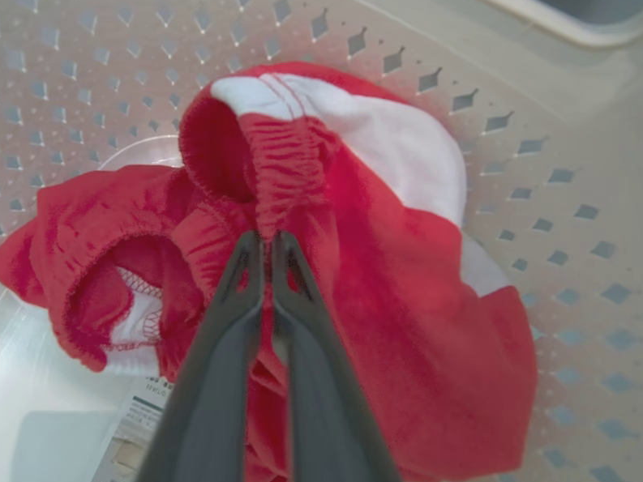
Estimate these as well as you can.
### The clothing located at column 385, row 283 or the paper label located at column 126, row 462: which one is nearer the camera?
the clothing

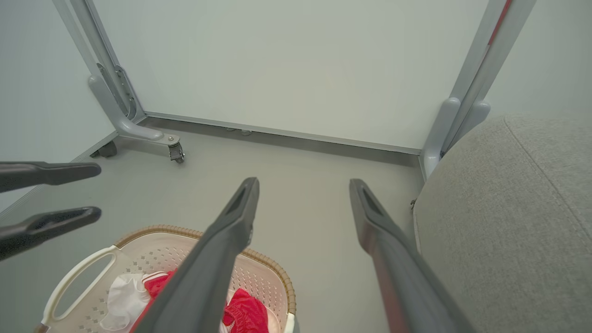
### The spot at column 242, row 72 or the seat located at column 508, row 208: which one is nearer the camera?
the seat located at column 508, row 208

